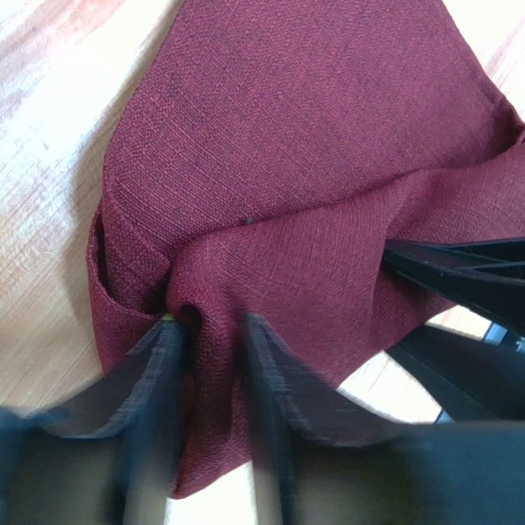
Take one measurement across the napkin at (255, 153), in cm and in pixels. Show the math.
True size ≈ 13.7 cm
Opposite edges: (169, 32), (392, 345)
Size in the image = √((392 − 169)² + (345 − 32)²) = 384 px
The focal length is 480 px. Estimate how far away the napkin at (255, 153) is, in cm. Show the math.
Depth = focal length × true size / size in the image = 480 × 13.7 / 384 = 17.1 cm
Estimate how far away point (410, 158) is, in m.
0.21
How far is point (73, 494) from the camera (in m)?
0.05
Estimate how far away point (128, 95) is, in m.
0.14
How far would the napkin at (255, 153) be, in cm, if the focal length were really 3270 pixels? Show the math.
Depth = focal length × true size / size in the image = 3270 × 13.7 / 384 = 116.7 cm
